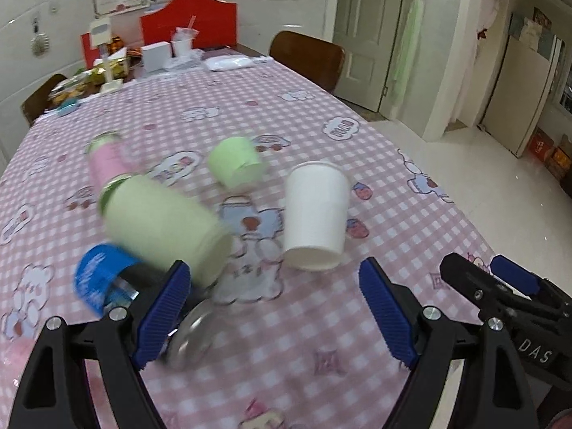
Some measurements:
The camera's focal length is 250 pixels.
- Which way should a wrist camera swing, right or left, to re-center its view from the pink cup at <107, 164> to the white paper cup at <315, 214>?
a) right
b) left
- a) right
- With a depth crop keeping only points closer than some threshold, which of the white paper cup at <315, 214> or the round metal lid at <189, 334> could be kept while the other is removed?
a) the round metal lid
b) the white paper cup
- a) the round metal lid
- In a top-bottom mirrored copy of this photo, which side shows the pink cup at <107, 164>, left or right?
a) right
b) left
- b) left
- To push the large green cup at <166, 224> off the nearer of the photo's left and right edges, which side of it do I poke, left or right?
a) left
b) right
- b) right
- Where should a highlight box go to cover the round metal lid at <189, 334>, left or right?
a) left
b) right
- a) left
